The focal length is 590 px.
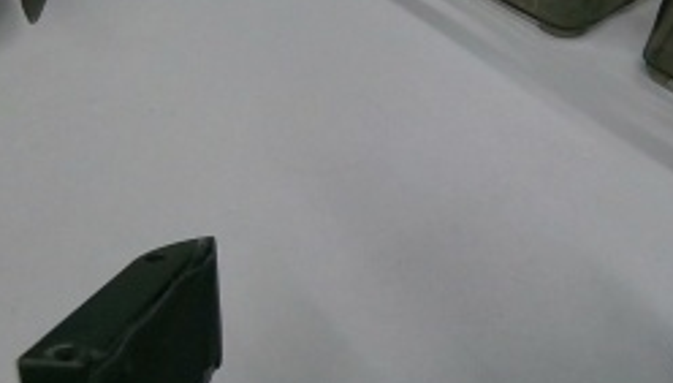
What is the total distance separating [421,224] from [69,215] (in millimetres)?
101

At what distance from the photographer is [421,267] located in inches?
5.95

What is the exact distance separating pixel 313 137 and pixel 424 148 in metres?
0.035

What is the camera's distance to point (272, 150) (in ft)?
0.611

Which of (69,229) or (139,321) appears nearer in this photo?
(139,321)

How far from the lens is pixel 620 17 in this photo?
217 millimetres

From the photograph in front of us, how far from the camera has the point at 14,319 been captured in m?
0.153

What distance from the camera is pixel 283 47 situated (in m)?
0.223

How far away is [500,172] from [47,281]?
12.8cm

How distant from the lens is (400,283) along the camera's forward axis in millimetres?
149

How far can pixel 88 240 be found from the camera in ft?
0.553

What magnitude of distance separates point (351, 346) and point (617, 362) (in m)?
0.062

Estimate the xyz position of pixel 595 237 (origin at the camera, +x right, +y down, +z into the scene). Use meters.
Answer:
(0.070, 0.012, 0.152)

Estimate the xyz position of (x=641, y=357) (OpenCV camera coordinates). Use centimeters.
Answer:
(7.1, 3.8, 12.8)

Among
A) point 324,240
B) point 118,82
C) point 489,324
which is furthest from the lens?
point 118,82

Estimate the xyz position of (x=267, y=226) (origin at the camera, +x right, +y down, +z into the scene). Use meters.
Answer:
(-0.019, 0.010, 0.166)

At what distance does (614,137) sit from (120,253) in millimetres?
148

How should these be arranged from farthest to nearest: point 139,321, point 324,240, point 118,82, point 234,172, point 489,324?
point 118,82 → point 234,172 → point 324,240 → point 489,324 → point 139,321

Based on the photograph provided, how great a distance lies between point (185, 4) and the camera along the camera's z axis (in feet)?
0.816

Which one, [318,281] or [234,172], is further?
[234,172]

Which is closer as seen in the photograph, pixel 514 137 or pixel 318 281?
pixel 318 281

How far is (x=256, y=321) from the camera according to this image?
0.477 ft

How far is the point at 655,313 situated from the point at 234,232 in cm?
11.1
